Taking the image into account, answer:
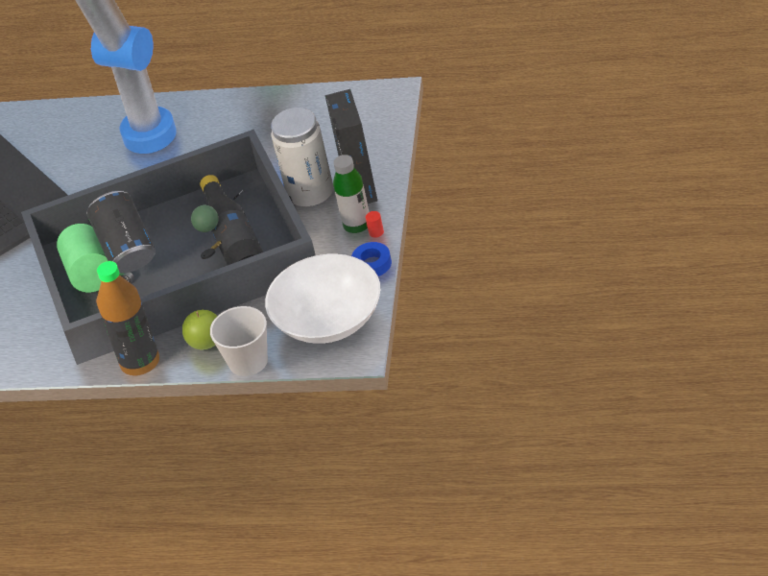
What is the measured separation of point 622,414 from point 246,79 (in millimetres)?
1344

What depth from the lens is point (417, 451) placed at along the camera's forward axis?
3.590m

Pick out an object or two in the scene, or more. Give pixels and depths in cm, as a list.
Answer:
- bowl (323, 298): 301.2 cm
- box (350, 137): 305.6 cm

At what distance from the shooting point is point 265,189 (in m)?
3.214

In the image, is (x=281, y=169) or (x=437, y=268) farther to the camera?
(x=437, y=268)

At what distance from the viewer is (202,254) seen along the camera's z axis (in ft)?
10.017

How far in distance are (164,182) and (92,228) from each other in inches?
6.23

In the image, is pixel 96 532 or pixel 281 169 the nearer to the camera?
pixel 281 169

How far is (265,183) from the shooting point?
322.4 cm

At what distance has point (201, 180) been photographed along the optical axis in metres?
3.193

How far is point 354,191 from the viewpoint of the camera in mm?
3052

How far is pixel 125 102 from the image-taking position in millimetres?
3280

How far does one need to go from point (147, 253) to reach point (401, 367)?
843mm

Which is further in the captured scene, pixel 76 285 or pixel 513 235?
pixel 513 235

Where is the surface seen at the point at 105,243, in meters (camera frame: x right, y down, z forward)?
(-0.430, -0.069, 3.022)

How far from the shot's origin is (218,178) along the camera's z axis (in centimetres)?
323.8

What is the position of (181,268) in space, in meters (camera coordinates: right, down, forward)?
(-0.321, -0.031, 3.111)

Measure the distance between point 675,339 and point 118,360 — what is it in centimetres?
119.7
